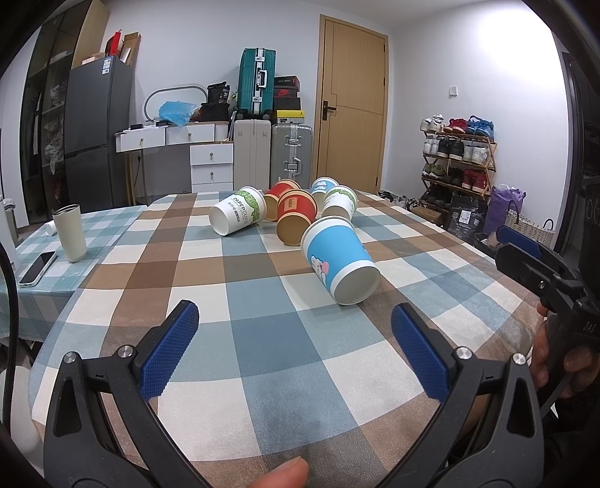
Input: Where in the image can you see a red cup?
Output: (295,222)
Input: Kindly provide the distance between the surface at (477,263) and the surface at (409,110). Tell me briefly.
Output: It comes to 2.58 meters.
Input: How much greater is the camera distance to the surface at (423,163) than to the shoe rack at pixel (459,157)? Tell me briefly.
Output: I'd say 0.72 meters.
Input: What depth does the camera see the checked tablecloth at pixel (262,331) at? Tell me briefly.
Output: Estimated at 0.19 meters.
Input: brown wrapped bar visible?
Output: no
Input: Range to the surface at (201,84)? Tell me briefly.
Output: Its depth is about 1.73 meters.
